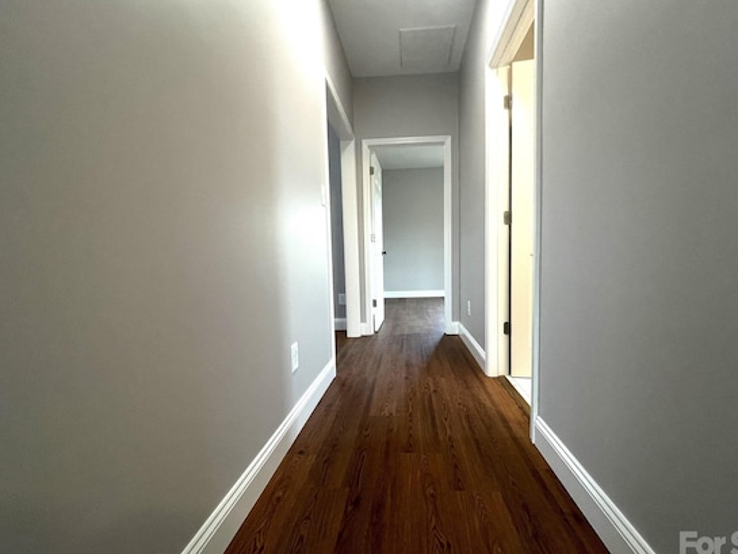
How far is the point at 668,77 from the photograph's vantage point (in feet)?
2.24

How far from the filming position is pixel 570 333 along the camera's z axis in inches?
43.9

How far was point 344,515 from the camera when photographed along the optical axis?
1060 millimetres

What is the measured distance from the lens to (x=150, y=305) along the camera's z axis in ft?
2.40

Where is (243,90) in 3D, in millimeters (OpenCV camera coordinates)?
(-400, -599, 1180)

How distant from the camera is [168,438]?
2.50ft

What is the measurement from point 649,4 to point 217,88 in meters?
1.05

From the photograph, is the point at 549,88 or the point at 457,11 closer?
the point at 549,88

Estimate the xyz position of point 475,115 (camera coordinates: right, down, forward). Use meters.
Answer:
(0.79, -1.17, 2.59)

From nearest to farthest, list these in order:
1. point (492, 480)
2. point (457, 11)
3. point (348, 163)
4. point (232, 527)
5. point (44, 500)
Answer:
1. point (44, 500)
2. point (232, 527)
3. point (492, 480)
4. point (457, 11)
5. point (348, 163)

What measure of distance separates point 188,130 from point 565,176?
111 cm

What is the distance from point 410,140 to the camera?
11.1ft

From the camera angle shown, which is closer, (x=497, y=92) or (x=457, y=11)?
(x=497, y=92)

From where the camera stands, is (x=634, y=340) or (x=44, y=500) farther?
(x=634, y=340)

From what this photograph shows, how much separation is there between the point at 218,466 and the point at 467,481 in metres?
0.80

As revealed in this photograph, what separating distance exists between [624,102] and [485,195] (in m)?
1.44

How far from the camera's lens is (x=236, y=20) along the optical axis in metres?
1.14

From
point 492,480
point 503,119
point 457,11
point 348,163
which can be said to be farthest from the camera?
point 348,163

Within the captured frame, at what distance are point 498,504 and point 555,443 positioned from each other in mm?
312

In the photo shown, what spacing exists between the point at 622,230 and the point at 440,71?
309cm

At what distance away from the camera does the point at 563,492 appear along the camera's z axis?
1104 millimetres

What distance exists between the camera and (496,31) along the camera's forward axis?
1933 mm

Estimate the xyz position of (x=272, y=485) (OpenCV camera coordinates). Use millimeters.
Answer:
(-329, 728, 1232)
